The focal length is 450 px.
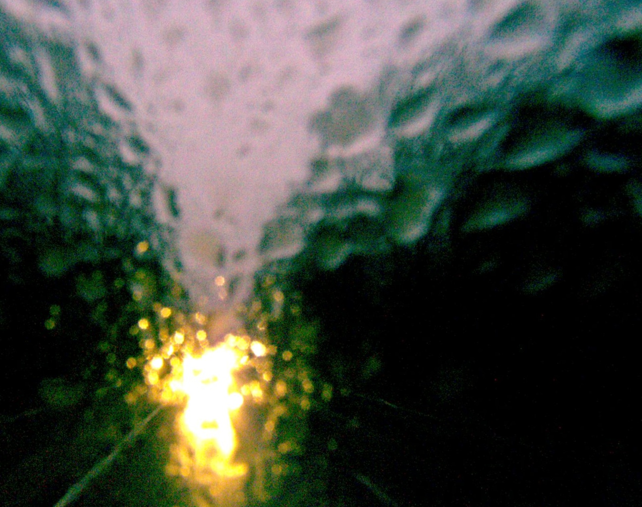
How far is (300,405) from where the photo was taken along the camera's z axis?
1252 cm

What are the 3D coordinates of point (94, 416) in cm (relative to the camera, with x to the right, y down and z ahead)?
(-619, 435, 1108)

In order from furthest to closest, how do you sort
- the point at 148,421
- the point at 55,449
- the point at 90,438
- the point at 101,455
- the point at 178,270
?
the point at 178,270
the point at 148,421
the point at 90,438
the point at 55,449
the point at 101,455

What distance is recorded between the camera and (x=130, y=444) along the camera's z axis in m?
7.39

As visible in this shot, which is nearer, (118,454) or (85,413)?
(118,454)

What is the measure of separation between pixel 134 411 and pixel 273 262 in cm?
6632

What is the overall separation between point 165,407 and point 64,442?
4.96 m

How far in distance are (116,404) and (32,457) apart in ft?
25.5

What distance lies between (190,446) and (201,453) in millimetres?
539

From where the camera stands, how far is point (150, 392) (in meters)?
18.5

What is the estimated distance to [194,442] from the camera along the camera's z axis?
757 centimetres

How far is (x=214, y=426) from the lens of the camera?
8.73 meters

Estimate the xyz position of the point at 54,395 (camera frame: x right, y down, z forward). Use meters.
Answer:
(-16.75, 8.56, 25.09)

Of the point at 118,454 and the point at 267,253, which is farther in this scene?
the point at 267,253

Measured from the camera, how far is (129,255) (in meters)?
39.2

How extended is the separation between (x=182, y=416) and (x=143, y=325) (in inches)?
1855

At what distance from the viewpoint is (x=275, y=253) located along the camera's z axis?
76.7 m

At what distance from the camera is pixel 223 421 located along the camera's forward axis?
30.8ft

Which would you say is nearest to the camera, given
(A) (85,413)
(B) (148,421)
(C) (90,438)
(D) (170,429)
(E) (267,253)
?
(C) (90,438)

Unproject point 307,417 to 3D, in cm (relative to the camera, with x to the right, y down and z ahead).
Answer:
(-26, 375, 1031)

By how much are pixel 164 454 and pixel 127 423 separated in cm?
415

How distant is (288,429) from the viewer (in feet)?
28.1

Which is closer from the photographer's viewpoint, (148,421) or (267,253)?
(148,421)
